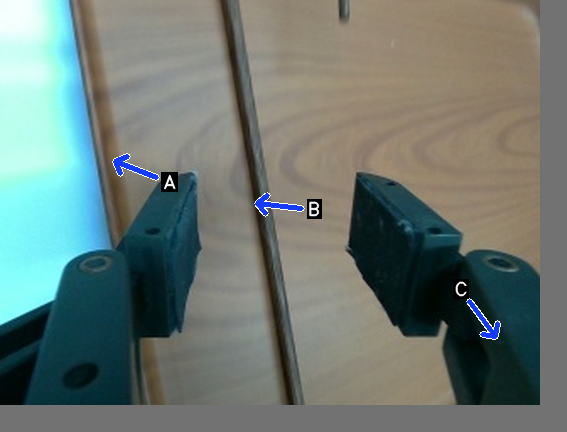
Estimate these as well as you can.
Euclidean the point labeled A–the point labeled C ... 5 inches.
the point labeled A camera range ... 5 inches.
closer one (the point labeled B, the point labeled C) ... The point labeled C.
